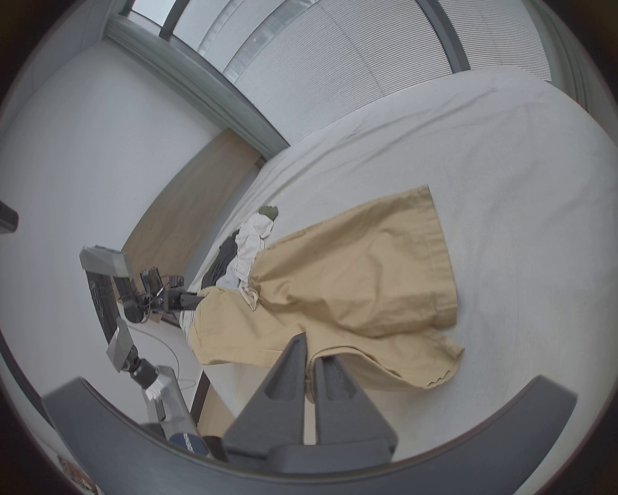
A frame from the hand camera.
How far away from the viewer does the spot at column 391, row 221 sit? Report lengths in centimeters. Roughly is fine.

28 cm

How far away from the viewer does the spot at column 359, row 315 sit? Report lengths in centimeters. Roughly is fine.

21 cm

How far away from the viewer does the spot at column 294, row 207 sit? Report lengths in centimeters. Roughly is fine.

56 cm

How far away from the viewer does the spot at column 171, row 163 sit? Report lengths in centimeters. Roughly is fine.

87 cm

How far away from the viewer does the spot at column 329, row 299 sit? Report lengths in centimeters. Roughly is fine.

24 cm

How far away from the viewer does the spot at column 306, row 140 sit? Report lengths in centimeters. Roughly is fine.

102 cm

